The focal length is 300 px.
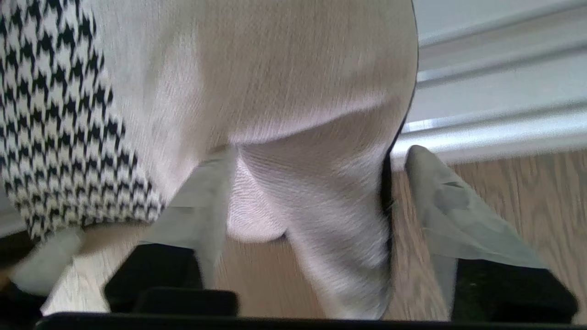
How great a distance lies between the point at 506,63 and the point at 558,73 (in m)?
0.034

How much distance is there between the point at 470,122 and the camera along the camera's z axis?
0.245 m

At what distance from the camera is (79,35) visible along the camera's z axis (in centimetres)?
19.2

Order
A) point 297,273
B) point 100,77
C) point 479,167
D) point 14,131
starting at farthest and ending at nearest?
point 297,273 → point 479,167 → point 14,131 → point 100,77

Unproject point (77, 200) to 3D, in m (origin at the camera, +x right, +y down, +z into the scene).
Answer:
(-0.205, 0.032, 0.275)

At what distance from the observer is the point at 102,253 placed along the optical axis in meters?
0.570

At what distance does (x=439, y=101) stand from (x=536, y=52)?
7.2 centimetres

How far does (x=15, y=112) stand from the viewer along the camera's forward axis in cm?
23.4

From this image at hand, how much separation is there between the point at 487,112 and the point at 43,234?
437 millimetres

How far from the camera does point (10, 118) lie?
238 mm

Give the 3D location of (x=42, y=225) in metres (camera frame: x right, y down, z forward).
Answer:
(-0.256, 0.060, 0.297)

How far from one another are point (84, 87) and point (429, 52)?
0.864 feet

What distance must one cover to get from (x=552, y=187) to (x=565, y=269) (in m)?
0.085

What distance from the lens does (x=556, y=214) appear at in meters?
0.289

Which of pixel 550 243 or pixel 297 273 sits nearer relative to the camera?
pixel 550 243

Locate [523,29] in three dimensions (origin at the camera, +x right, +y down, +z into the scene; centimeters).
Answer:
(16.8, -10.2, 21.8)

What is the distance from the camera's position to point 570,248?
0.290 m

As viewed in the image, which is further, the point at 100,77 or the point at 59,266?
the point at 59,266

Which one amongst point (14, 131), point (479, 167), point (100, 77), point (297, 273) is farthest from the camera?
point (297, 273)

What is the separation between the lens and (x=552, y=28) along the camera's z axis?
0.213 metres

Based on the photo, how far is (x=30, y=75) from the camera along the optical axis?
0.215 m

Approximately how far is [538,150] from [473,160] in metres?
0.055

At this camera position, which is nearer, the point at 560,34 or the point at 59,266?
the point at 560,34
